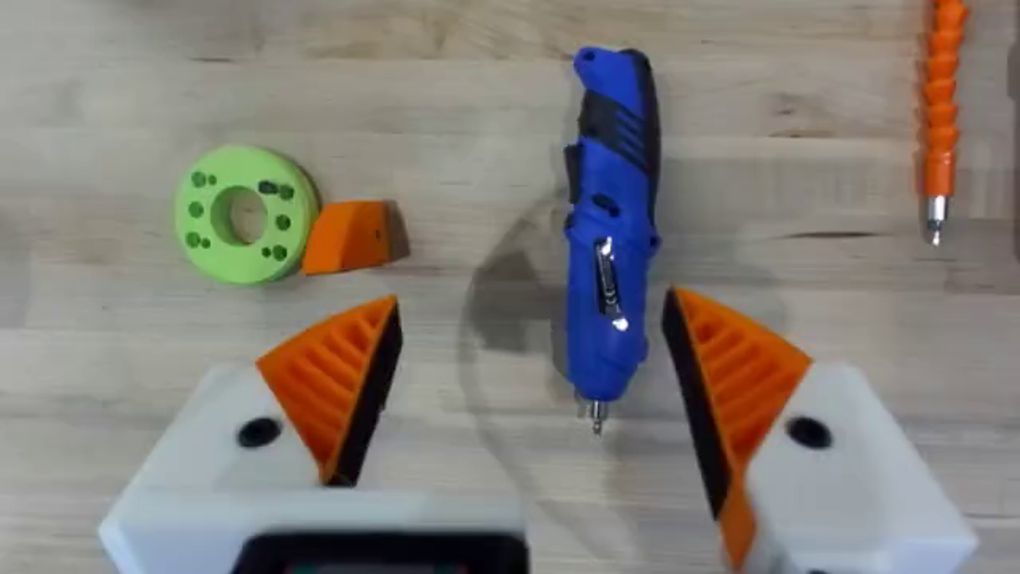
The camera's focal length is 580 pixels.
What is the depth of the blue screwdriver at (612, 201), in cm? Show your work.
Physical size ≈ 19.7 cm
Edges: (612, 51), (612, 401)
Apparent size = 401 - 51 = 350 px
Distance = focal length × physical size / apparent size = 580 × 19.7 / 350 = 32.6 cm
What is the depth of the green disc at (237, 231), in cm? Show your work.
Physical size ≈ 8.7 cm
Edges: (221, 280), (264, 150)
Apparent size = √((264 - 221)² + (280 - 150)²) = 137 px
Distance = focal length × physical size / apparent size = 580 × 8.7 / 137 = 36.8 cm
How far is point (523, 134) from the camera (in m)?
0.366
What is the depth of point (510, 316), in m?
0.376
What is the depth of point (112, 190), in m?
0.391
